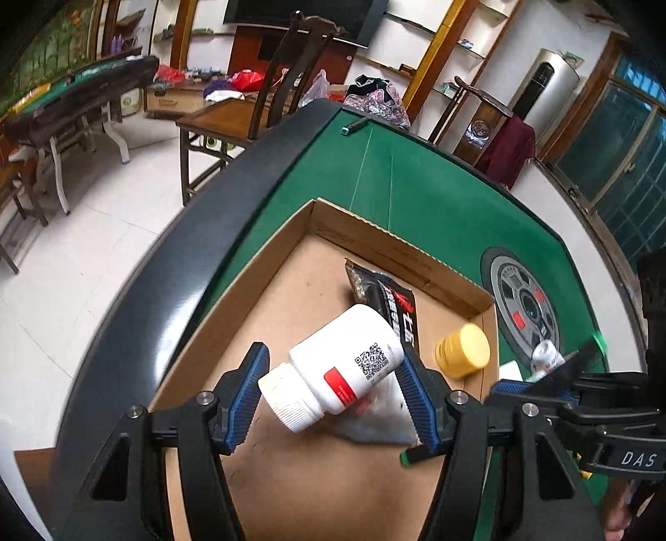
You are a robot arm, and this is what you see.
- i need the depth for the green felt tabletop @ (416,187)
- 14.6 inches
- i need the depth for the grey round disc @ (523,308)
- 11.5 inches
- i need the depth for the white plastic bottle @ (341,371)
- 3.5 inches
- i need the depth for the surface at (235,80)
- 57.8 inches
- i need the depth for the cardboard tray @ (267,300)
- 7.2 inches
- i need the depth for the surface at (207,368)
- 5.3 inches
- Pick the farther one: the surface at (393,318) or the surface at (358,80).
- the surface at (358,80)
